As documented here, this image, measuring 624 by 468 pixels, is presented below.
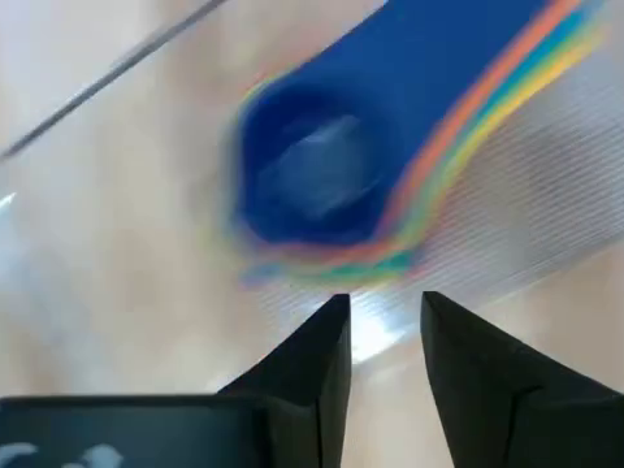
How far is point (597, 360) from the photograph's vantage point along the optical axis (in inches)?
7.76

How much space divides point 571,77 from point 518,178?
0.050 metres

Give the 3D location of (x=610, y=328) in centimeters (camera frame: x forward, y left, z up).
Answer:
(19.4, -14.7, -4.6)

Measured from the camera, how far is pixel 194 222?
0.226 m

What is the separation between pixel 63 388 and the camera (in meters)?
0.258

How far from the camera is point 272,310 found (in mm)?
226

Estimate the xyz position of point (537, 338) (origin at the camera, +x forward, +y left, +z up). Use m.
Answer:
(0.201, -0.113, -0.052)

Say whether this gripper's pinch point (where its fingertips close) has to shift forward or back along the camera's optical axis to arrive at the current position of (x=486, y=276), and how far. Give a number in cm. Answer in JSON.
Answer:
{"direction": "forward", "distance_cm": 9.3}

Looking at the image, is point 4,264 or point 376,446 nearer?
point 376,446

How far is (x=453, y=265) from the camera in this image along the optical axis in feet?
0.669

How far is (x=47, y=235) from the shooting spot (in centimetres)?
24.4

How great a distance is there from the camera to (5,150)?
24.0 centimetres

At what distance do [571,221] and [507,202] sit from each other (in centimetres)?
3.1

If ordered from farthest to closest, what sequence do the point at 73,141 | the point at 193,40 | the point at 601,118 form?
the point at 73,141, the point at 193,40, the point at 601,118

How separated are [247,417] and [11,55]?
269 mm

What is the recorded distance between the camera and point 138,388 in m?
0.248

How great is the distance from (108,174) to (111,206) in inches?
0.65

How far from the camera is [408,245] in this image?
0.206 meters

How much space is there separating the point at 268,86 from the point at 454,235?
116mm

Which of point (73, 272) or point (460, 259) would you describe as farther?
point (73, 272)

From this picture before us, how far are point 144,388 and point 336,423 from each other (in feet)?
0.675

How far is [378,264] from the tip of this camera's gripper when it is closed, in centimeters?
10.4

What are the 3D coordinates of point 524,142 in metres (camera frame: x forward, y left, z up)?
(0.189, -0.099, 0.043)

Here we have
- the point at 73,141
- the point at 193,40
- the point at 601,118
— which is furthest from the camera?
the point at 73,141

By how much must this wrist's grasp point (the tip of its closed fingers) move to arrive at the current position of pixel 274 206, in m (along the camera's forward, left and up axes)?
(0.108, 0.037, 0.034)

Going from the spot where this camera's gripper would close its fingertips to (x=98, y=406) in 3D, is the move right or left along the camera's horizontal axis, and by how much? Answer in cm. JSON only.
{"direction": "left", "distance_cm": 3.7}

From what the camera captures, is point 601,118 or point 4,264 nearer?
point 601,118
